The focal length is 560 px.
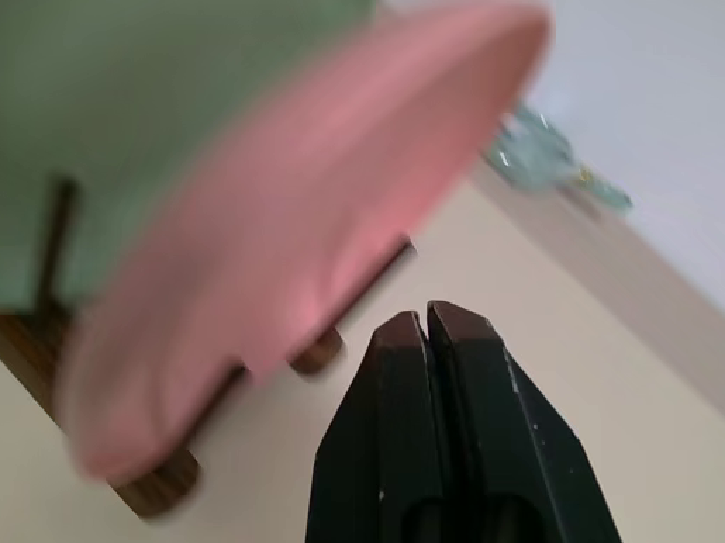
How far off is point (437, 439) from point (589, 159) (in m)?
0.62

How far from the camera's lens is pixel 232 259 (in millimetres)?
99

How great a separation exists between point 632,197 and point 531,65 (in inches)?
21.18

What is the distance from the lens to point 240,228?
0.09 m

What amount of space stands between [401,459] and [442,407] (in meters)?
0.01

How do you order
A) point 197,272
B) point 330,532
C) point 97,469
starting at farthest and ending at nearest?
point 97,469, point 197,272, point 330,532

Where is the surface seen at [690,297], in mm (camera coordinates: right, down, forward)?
(377, 30, 630)

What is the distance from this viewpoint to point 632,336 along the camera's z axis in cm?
48.9

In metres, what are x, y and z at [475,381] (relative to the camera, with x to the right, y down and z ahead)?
(0.014, 0.014, 0.069)

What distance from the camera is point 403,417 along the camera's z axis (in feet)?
0.21

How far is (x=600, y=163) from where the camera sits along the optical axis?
0.61 meters

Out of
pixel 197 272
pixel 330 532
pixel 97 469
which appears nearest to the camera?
pixel 330 532

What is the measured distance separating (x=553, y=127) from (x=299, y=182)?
0.58m

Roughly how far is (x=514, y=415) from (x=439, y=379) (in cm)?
1.4

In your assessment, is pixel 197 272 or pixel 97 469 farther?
pixel 97 469

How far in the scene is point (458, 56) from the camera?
0.10 meters

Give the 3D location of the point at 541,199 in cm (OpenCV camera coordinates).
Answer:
(18.6, -7.5, 57.9)

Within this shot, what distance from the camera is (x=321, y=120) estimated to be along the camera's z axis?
8.7 centimetres

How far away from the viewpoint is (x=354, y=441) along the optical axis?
6.5cm

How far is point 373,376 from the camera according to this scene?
0.07 metres

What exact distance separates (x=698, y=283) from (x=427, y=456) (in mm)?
673

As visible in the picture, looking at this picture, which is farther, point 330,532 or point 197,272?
point 197,272
